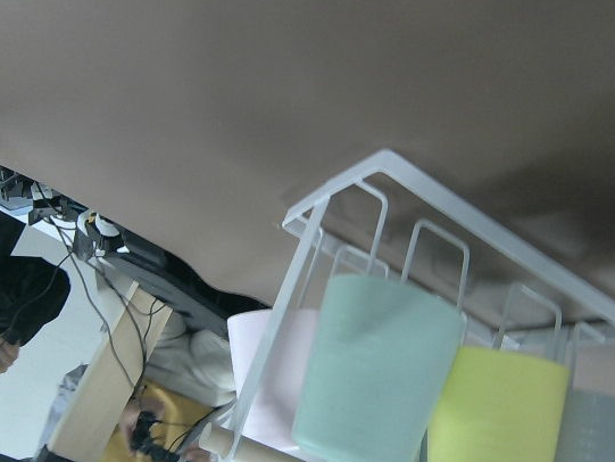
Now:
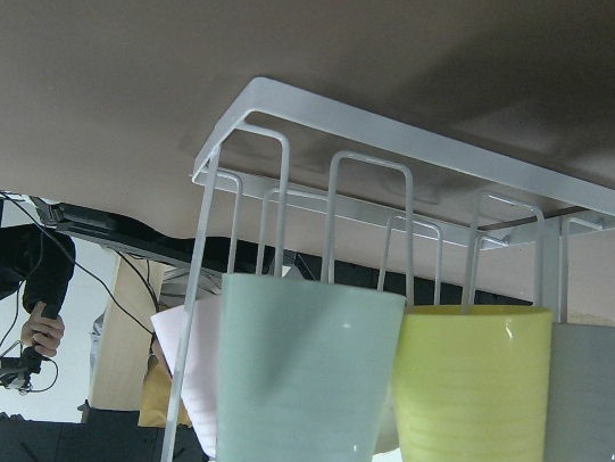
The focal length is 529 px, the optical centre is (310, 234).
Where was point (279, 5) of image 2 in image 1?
[433, 101]
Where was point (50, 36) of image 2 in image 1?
[253, 87]
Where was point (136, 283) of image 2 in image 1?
[133, 338]
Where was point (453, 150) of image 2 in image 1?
[508, 240]
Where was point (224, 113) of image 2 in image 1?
[342, 172]
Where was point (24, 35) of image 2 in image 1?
[234, 82]
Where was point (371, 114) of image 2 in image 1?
[456, 197]
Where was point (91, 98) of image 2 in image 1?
[244, 139]
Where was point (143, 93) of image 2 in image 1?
[288, 144]
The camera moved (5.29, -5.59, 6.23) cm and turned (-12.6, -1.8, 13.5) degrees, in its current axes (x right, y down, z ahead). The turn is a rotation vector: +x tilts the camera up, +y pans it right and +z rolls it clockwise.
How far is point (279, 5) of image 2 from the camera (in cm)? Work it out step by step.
Same point in image 1: (433, 101)
Lens distortion: small
With the camera's turn undone = (433, 101) rotated by (12.6, 1.8, -13.5) degrees = (410, -64)
Disparity in x = 410 - 279 = 131 px
Pixels from centre = 410 - 310 = 100 px
Depth = (focal length × move right - pixels from centre × move ahead) / disparity = (529 × 5.29 - 100 × 6.23) / 131 = (2798.41 - 623) / 131 = 2175.41 / 131 = 16.6 cm
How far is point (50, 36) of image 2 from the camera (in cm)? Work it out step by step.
Same point in image 1: (253, 87)
Lens distortion: small
With the camera's turn undone = (253, 87) rotated by (12.6, 1.8, -13.5) degrees = (215, -29)
Disparity in x = 215 - 50 = 165 px
Pixels from centre = 215 - 310 = -95 px
Depth = (focal length × move right - pixels from centre × move ahead) / disparity = (529 × 5.29 - (-95) × 6.23) / 165 = (2798.41 - (-591.85)) / 165 = 3390.26 / 165 = 20.5 cm
